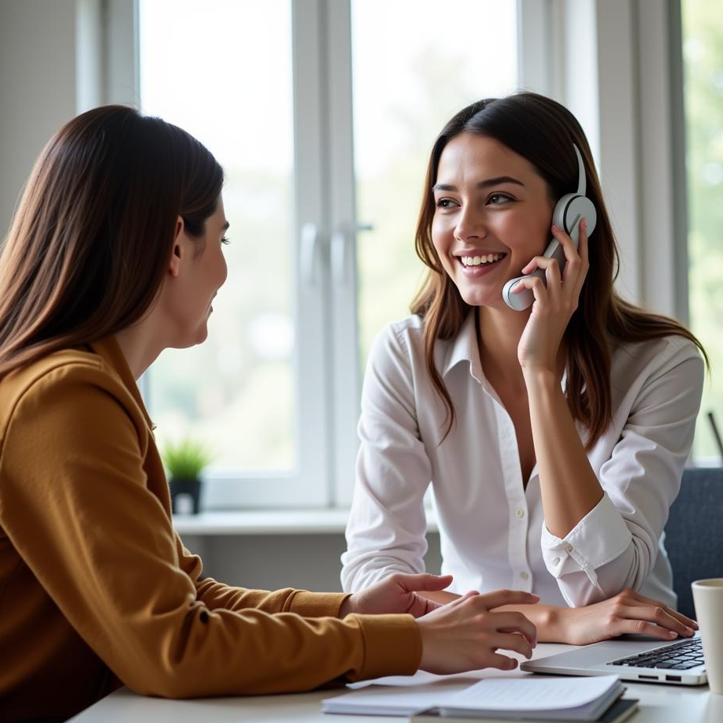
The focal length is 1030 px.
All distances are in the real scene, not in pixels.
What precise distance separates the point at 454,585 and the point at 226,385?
1.32 meters

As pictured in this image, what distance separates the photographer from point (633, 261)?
277 cm

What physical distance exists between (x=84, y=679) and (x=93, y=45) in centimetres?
220

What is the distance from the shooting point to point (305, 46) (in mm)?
2928

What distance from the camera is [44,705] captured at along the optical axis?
117 cm

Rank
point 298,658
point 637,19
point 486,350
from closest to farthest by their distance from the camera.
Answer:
1. point 298,658
2. point 486,350
3. point 637,19

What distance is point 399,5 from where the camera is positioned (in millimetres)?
2956

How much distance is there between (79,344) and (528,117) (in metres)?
0.99

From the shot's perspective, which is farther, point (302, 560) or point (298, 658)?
point (302, 560)

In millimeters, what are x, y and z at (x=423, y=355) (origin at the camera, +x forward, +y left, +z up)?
(1900, -114, 11)

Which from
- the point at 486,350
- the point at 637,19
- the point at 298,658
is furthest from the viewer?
the point at 637,19

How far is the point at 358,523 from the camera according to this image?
1.76 metres

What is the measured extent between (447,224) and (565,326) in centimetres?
29

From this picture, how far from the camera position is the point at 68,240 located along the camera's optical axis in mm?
1192

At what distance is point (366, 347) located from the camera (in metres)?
2.97

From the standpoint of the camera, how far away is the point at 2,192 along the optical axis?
9.34ft

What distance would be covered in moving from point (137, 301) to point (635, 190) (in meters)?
1.88

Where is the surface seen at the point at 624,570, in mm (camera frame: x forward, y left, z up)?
(1569, -399, -318)

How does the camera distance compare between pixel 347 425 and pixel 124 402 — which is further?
pixel 347 425

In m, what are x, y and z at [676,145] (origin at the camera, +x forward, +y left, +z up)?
(2.91, -0.89, 0.61)

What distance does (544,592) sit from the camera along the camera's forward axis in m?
1.76

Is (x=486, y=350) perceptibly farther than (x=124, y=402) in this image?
Yes

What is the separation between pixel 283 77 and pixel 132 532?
218cm
